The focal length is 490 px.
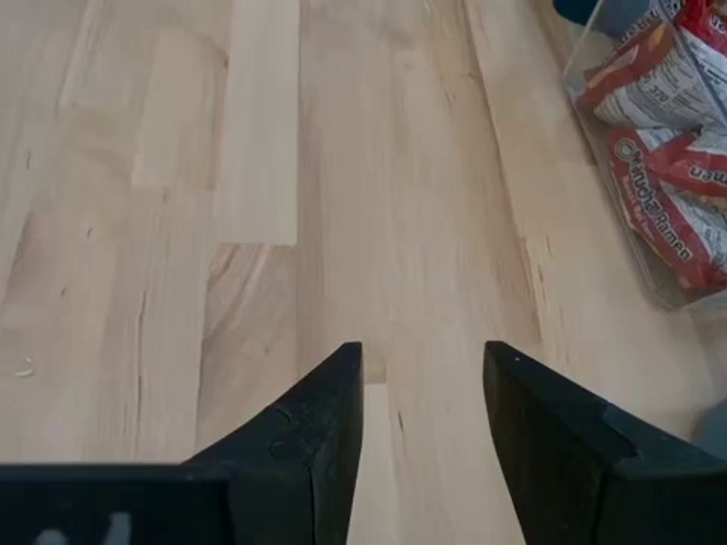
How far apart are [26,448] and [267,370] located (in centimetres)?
10.5

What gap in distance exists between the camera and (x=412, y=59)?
367 millimetres

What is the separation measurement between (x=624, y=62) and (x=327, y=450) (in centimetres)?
35.1

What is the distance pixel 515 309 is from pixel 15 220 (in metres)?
0.274

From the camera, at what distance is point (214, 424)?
0.752 feet

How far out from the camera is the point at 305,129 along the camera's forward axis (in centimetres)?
31.8

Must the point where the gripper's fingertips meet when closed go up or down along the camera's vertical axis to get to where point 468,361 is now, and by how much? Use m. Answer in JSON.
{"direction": "down", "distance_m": 0.029}

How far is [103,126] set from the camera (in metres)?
0.292

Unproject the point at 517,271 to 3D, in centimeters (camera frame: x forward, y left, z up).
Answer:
(29.8, -9.5, 0.0)

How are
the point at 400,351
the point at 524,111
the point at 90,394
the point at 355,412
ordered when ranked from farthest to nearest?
the point at 524,111
the point at 400,351
the point at 90,394
the point at 355,412

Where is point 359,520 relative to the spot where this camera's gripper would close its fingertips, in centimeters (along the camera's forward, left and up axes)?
(11.3, 1.7, -9.4)

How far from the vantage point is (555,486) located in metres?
0.071

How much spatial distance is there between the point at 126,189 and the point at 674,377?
1.105 ft

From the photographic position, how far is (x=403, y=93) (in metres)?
0.349

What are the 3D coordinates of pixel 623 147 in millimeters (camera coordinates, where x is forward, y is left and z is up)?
(327, -178, 86)

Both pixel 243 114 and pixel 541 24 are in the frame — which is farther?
pixel 541 24

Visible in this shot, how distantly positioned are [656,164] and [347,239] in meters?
0.204

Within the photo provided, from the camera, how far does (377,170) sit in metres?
0.313

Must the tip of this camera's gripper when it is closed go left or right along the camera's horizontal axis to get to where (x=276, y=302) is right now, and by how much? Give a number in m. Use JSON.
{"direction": "left", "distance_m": 0.061}

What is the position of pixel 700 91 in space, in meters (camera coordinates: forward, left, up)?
(0.282, -0.201, 0.108)

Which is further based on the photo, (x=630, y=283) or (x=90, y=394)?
(x=630, y=283)

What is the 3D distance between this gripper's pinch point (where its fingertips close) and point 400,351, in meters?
0.155

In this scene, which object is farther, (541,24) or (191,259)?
(541,24)

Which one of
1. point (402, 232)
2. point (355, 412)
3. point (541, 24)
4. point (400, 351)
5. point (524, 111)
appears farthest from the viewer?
point (541, 24)

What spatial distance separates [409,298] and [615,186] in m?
0.179

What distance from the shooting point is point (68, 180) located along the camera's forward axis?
0.272 meters

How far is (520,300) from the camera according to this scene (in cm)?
28.9
